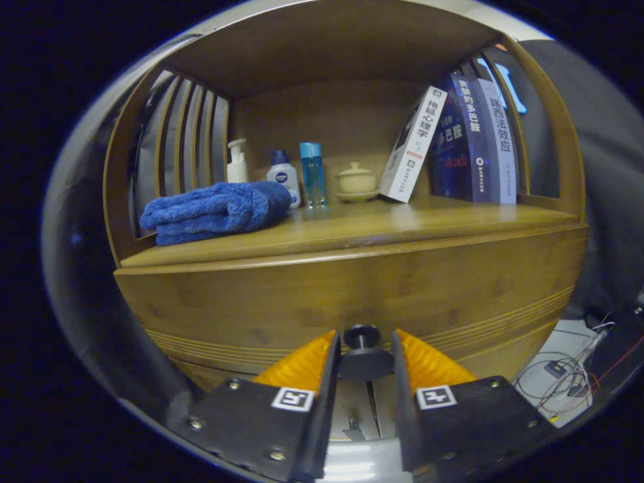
What's the range from the camera to point (x=208, y=128)?
Answer: 354 millimeters
How far back from the lens is point (x=380, y=123)?
Answer: 417 millimeters
Point (x=237, y=261) is how far from point (x=208, y=128)?
Answer: 398 millimeters
How far do you reckon point (x=547, y=261) is from point (x=457, y=96)?
Answer: 301 millimeters
Can you measure point (x=493, y=230) to point (x=380, y=123)?
Answer: 414 millimeters
Estimate how far from the lens point (x=493, y=230) is.
Answer: 127 millimeters
